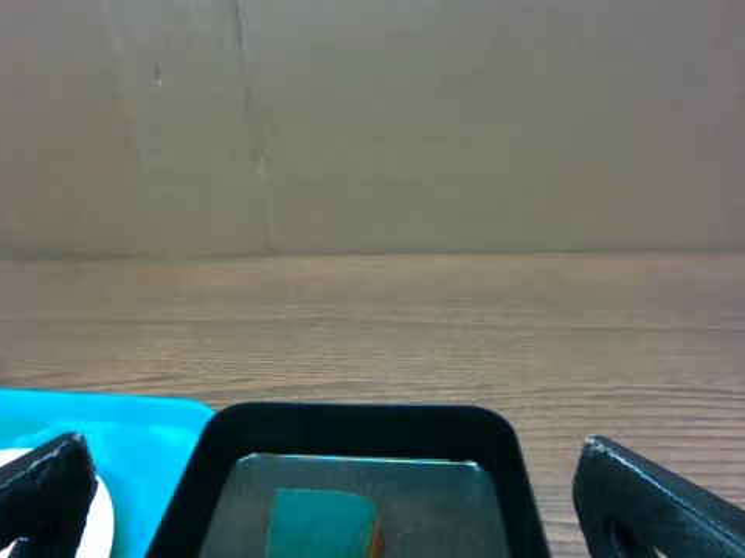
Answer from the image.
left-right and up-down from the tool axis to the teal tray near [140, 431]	left by 14cm, down by 18cm
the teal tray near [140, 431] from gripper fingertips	31cm
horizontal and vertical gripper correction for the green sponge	left by 0cm, down by 15cm
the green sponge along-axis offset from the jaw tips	11cm
